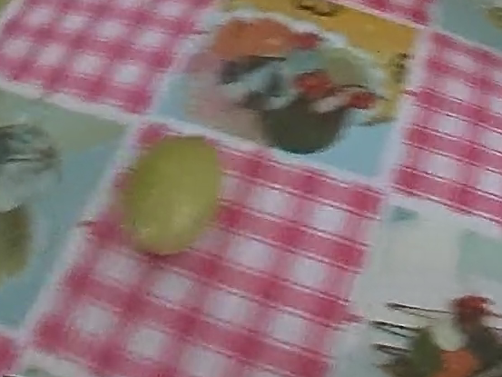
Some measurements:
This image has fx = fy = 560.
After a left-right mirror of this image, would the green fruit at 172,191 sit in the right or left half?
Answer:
right
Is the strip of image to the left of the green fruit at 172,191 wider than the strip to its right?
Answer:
no
